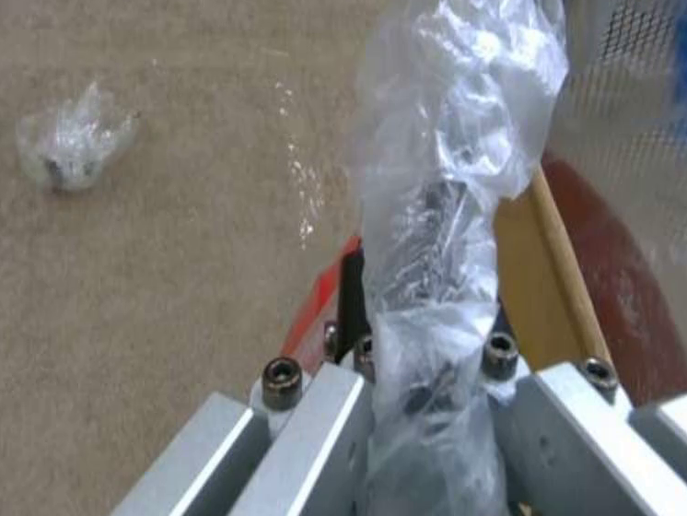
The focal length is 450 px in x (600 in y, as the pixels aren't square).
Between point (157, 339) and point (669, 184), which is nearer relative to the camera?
point (669, 184)

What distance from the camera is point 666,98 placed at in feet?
0.635

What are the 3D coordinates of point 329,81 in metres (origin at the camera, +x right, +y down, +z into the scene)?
(-0.019, -0.179, 0.606)

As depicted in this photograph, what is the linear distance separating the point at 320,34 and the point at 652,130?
50.3 cm

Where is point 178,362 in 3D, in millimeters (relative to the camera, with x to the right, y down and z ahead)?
(-156, 74, 436)

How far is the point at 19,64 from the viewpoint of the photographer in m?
0.486

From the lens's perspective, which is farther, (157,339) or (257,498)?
(157,339)

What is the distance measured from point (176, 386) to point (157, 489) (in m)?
0.383

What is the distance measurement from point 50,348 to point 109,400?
0.204ft

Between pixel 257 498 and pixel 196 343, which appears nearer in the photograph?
pixel 257 498

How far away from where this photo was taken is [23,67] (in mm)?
487

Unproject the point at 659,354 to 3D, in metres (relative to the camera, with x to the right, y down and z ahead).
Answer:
(0.163, 0.037, 0.223)

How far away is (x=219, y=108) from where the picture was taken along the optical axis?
54.0 cm

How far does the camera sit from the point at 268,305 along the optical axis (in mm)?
481

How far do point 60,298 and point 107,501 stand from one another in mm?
145

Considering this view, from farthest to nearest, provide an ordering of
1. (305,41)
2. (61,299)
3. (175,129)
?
(305,41), (175,129), (61,299)

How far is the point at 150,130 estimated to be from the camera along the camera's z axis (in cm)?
50.5

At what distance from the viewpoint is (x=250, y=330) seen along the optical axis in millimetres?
467

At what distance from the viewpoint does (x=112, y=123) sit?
0.459m

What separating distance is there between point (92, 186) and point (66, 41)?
0.483 ft

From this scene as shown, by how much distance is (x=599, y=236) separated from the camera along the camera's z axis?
22.7cm

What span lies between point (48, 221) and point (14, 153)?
6.7 cm

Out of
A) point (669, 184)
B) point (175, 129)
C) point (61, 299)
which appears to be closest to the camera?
point (669, 184)
